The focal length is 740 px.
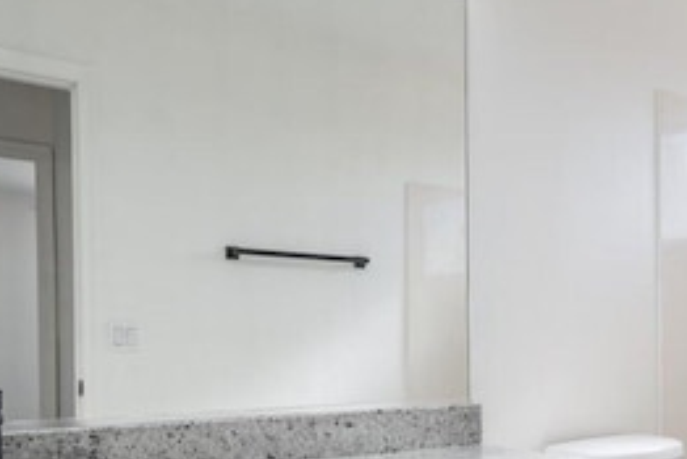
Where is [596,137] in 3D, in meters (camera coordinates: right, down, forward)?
(0.81, -0.29, 2.32)

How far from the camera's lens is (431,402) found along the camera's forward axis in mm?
1907

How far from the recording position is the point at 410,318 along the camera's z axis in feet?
6.34

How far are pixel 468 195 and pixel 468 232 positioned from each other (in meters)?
0.10

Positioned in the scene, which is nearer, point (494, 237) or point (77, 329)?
point (77, 329)

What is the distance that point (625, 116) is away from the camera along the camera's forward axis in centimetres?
239

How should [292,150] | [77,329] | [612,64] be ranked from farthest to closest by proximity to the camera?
[612,64] > [292,150] > [77,329]

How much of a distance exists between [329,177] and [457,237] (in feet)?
1.26

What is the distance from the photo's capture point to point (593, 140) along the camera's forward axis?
2310mm

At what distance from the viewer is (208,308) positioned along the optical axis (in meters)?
1.71

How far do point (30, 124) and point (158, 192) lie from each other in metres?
0.26

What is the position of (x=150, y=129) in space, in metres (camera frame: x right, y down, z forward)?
(-0.39, -0.20, 1.72)

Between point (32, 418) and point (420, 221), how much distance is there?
3.33 ft

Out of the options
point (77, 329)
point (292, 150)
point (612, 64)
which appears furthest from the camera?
point (612, 64)

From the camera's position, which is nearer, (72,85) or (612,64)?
(72,85)

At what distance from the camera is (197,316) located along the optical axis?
5.57 ft

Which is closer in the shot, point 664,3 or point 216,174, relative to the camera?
point 216,174

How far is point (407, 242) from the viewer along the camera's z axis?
1.97 metres

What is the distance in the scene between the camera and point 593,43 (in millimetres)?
2365

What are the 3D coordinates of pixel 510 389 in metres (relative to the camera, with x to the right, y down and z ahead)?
(0.48, 0.46, 2.04)

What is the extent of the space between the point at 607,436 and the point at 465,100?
1.10 meters

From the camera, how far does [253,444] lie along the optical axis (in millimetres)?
1644

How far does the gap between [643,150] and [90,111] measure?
1.67m
